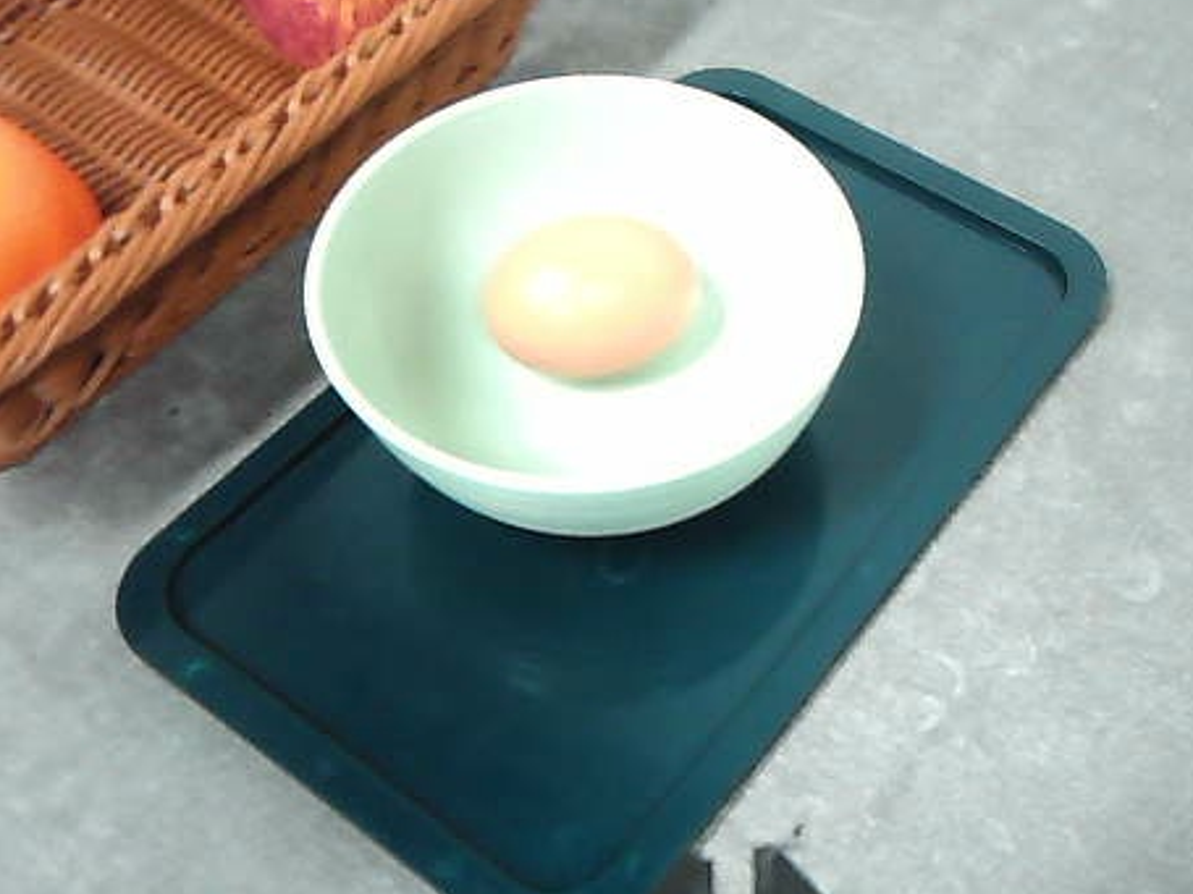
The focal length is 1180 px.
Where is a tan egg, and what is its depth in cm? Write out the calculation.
Position in the image: (588, 300)
Endpoints: (486, 297), (696, 297)
Size in the image = 696 − 486 = 210 px
Physical size ≈ 5.7 cm
Depth = focal length × physical size / size in the image = 1180 × 5.7 / 210 = 32.0 cm
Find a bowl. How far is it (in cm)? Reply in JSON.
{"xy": [473, 155], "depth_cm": 31.5}
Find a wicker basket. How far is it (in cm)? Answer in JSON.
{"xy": [245, 163], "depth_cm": 30.4}
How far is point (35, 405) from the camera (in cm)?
31.3
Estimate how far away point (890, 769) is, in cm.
29.4
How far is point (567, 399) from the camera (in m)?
0.331
